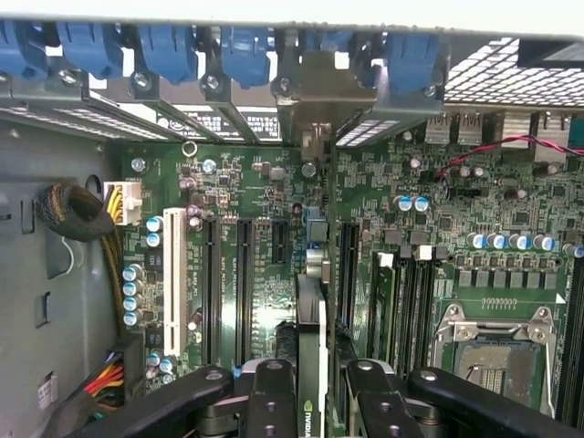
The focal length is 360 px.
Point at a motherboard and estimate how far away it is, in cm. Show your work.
Pixel: (454, 269)
Endpoints: (124, 252), (571, 278)
Size in the image = √((571 - 124)² + (278 - 252)²) = 448 px
Real size ≈ 27.2 cm
Depth = focal length × real size / size in the image = 360 × 27.2 / 448 = 21.9 cm
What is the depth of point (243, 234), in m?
0.213
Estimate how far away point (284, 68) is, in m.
0.100
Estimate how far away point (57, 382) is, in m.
0.170
